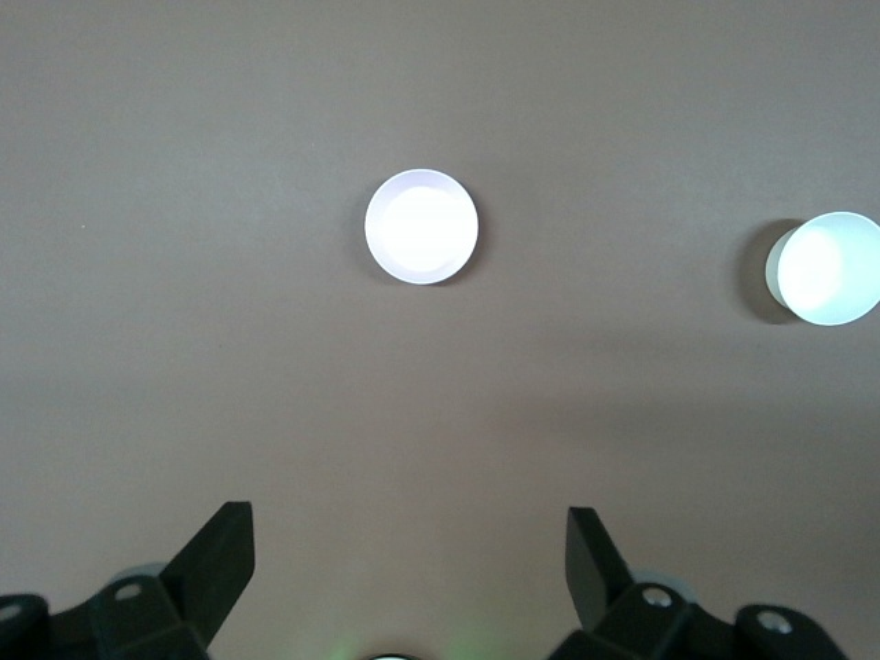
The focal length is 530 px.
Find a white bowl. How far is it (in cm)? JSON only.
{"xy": [827, 268], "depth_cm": 57.8}
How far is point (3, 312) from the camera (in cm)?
63.1
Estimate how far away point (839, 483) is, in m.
0.635
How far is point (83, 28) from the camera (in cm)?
58.5
